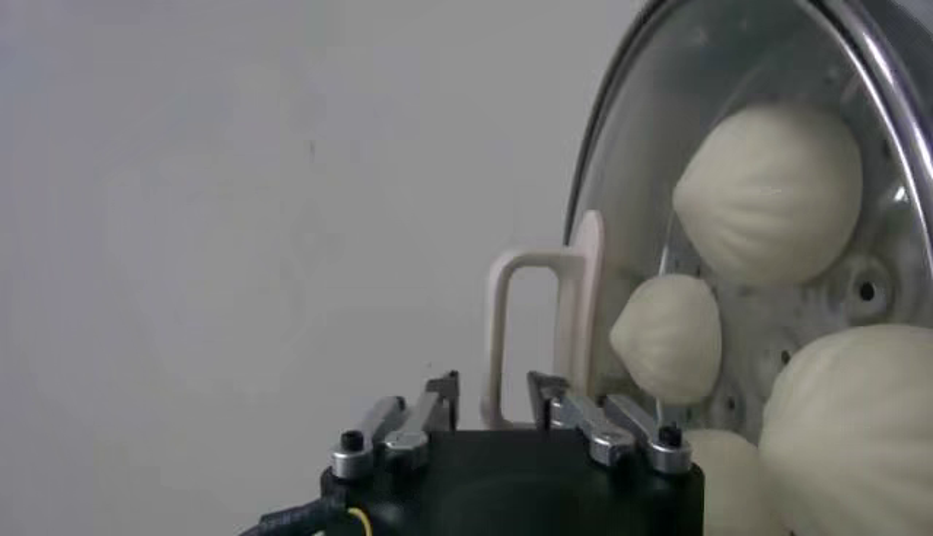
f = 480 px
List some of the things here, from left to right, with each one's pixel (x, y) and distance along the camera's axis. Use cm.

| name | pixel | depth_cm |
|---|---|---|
| white steamed bun | [668, 334] | 26.3 |
| white steamed bun | [771, 195] | 17.8 |

